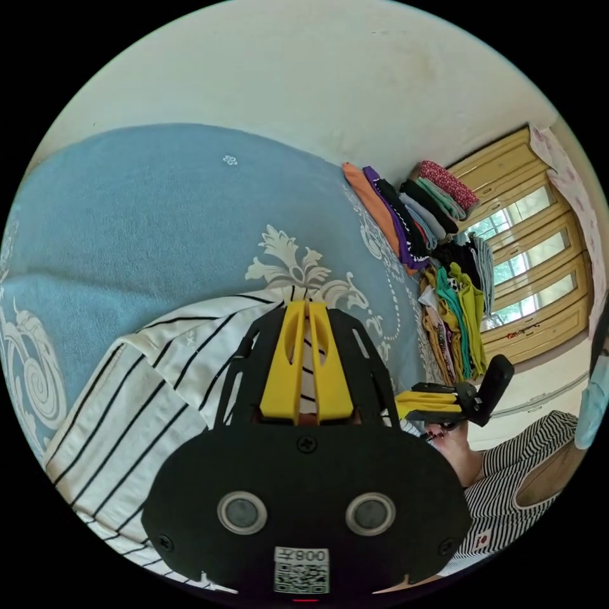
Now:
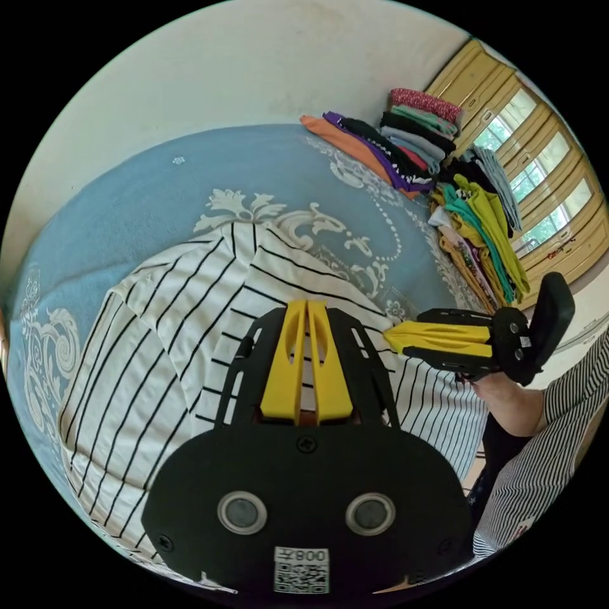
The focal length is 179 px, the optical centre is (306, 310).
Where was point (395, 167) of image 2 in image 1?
[409, 244]
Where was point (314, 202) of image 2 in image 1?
[350, 272]
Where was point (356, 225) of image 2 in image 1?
[374, 302]
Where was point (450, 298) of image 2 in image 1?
[423, 372]
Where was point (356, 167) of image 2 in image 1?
[376, 234]
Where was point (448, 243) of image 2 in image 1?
[429, 322]
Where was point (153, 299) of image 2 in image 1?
[192, 365]
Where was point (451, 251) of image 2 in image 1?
[430, 330]
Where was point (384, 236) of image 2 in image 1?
[390, 315]
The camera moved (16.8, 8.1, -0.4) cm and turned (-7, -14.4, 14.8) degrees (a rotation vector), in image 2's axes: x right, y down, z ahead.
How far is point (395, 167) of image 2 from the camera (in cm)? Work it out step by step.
Match in image 1: (409, 244)
Lens distortion: too large to triangulate
Depth ≈ 57.4 cm
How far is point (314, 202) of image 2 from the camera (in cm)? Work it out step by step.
Match in image 1: (350, 272)
Lens distortion: too large to triangulate
Depth ≈ 41.5 cm
